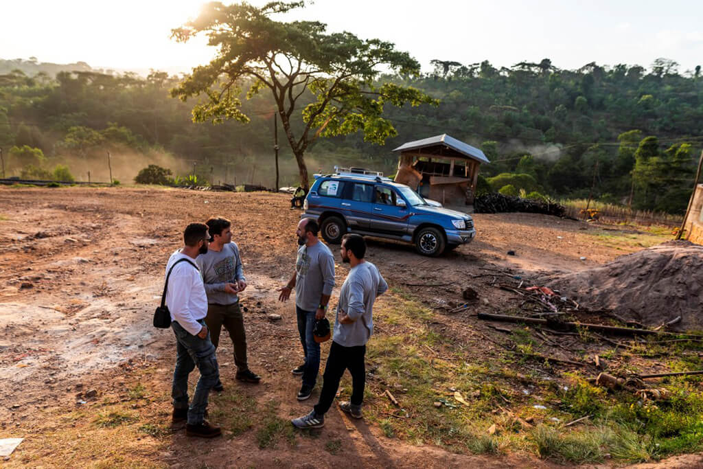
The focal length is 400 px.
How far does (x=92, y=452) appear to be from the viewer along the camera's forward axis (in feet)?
11.4

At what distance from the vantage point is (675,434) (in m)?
4.25

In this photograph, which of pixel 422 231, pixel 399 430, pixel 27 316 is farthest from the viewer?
pixel 422 231

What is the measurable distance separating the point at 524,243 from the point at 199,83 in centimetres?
1609

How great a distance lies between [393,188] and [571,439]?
7900 mm

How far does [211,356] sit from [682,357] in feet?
23.0

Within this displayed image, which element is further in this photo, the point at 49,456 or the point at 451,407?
the point at 451,407

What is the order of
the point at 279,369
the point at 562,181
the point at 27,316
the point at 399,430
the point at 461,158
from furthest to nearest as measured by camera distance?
the point at 562,181, the point at 461,158, the point at 27,316, the point at 279,369, the point at 399,430

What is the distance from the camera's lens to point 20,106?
62469 millimetres

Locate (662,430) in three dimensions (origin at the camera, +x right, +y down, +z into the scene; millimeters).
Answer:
(3349, 2109, 4289)

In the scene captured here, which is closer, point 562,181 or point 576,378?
point 576,378

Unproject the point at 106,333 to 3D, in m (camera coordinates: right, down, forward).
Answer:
(-3.60, 1.45, 5.85)

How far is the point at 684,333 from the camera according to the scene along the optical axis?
6.93 meters

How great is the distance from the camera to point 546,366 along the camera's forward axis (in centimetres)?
578

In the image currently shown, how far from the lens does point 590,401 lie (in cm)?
491

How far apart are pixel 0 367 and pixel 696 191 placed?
20.9 meters

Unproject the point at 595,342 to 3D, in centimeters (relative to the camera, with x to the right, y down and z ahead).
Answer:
(408, 180, 666)

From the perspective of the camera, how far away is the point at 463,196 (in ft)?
83.1

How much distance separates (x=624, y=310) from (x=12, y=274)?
12244mm

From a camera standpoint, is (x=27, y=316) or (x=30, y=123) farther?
(x=30, y=123)

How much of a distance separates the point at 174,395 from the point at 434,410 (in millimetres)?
2838

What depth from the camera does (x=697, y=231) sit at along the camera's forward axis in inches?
544

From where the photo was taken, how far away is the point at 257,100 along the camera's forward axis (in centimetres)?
7319
